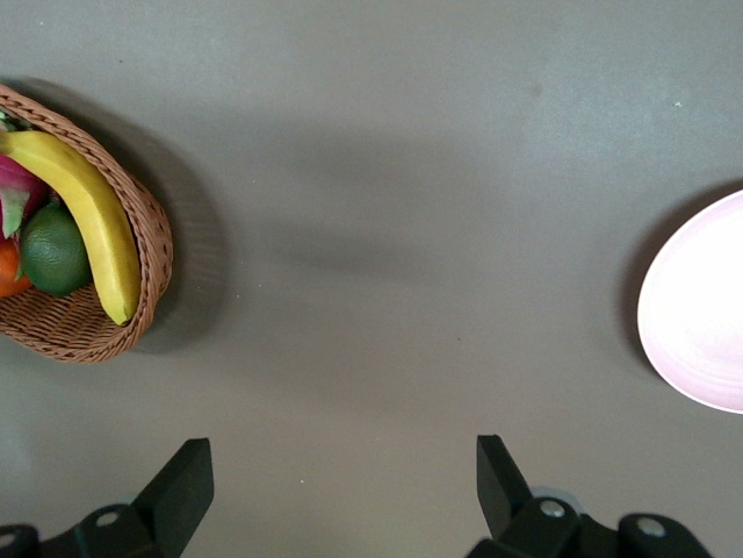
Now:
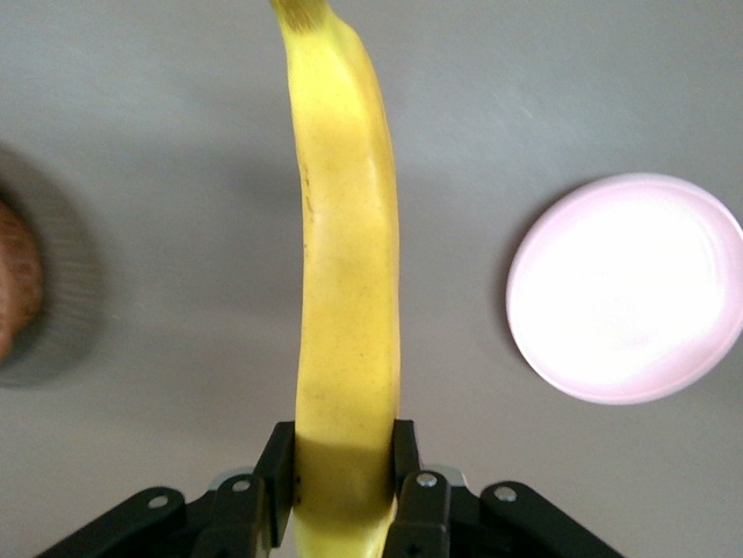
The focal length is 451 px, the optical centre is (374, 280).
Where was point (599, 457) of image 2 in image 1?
[718, 471]
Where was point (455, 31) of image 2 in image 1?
[606, 17]
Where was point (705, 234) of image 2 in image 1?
out of view
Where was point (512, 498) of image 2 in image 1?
on the gripper
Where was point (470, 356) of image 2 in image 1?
[586, 356]
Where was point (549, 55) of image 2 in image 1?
[714, 40]
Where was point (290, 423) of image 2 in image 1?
on the gripper
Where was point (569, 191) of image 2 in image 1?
[717, 190]
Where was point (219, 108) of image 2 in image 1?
[350, 97]
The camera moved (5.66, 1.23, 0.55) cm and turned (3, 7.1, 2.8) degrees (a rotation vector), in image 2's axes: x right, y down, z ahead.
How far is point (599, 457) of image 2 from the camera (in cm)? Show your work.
In image 1: (718, 471)
Lens distortion: small
Corrected for the turn = (718, 471) rotated by (-3, -7.1, -2.8) degrees = (652, 468)
Parallax in x = 652 − 599 = 53 px
Pixels from centre = 652 − 374 = 278 px
Depth = (focal length × move right − pixels from centre × move ahead) / parallax = (451 × 5.66 − 278 × 0.55) / 53 = (2552.66 − 152.9) / 53 = 2399.76 / 53 = 45.3 cm
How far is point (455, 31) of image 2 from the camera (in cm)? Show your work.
In image 1: (606, 17)
Lens distortion: small
Corrected for the turn = (606, 17) rotated by (-3, -7.1, -2.8) degrees = (523, 51)
Parallax in x = 523 − 455 = 68 px
Pixels from centre = 523 − 374 = 149 px
Depth = (focal length × move right − pixels from centre × move ahead) / parallax = (451 × 5.66 − 149 × 0.55) / 68 = (2552.66 − 81.95) / 68 = 2470.71 / 68 = 36.3 cm
